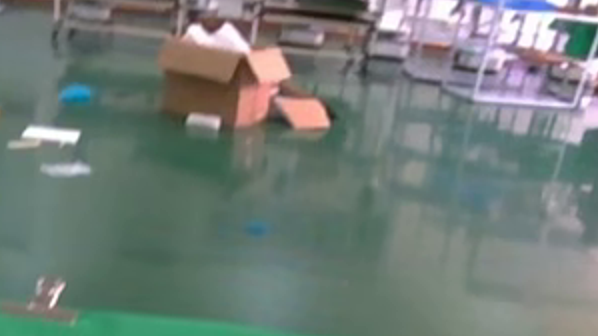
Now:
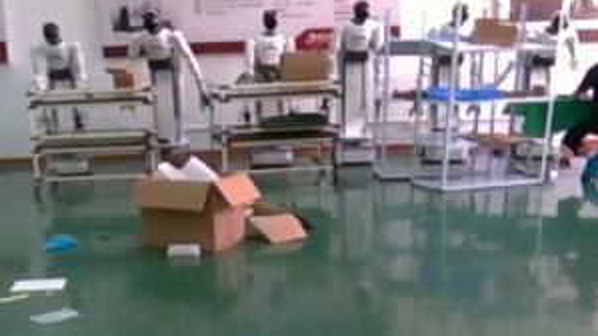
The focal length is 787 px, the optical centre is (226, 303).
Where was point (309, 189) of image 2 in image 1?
[334, 76]
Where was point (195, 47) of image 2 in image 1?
out of view
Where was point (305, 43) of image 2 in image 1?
out of view
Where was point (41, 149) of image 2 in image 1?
out of view
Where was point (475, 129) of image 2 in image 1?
[515, 40]
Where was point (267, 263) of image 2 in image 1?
[281, 146]
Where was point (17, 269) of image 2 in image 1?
[24, 113]
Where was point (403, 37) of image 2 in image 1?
out of view
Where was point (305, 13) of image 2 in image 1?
out of view
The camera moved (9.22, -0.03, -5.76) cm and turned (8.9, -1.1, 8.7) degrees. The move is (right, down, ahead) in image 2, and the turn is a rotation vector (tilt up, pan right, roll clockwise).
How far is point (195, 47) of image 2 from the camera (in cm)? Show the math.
In image 1: out of view, so can't triangulate
Depth by eye ≈ 623.5 cm
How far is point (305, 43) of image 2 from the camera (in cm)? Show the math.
In image 1: out of view, so can't triangulate
Depth by eye ≈ 621.1 cm
